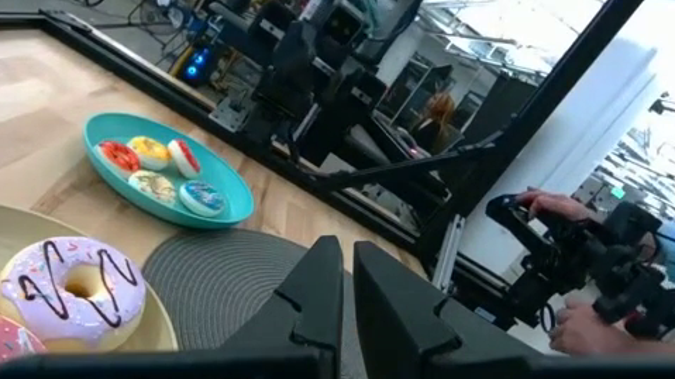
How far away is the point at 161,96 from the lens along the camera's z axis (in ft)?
2.097

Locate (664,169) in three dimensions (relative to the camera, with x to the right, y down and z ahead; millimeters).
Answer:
(2401, -147, 3474)

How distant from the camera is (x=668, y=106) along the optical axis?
3.312 meters

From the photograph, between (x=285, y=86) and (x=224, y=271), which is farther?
(x=285, y=86)

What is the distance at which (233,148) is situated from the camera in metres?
0.662

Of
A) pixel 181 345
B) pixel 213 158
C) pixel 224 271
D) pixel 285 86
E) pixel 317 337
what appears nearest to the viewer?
pixel 317 337

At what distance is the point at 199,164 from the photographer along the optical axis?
0.515 m

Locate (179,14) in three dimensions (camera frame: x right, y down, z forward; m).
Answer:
(-1.286, -1.420, 3.596)

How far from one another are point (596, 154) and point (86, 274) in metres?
3.492

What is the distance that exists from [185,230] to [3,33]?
0.350 meters

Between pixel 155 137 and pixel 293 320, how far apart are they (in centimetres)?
48.3

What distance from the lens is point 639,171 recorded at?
3.557 meters

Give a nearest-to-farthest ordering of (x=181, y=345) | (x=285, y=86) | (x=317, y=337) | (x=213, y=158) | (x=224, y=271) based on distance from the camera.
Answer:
1. (x=317, y=337)
2. (x=181, y=345)
3. (x=224, y=271)
4. (x=213, y=158)
5. (x=285, y=86)

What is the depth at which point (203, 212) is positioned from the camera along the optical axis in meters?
0.428

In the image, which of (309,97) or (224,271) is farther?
(309,97)

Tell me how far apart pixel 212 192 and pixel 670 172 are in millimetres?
3945

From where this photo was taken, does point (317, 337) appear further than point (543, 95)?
No

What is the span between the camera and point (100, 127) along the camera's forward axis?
439 millimetres

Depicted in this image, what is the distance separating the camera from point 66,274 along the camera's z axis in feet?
0.788

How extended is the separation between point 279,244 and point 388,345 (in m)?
0.406

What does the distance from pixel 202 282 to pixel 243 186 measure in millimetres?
176

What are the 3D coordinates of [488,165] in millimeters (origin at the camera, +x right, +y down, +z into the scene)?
(249, -40, 773)

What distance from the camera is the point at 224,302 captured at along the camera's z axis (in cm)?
33.7
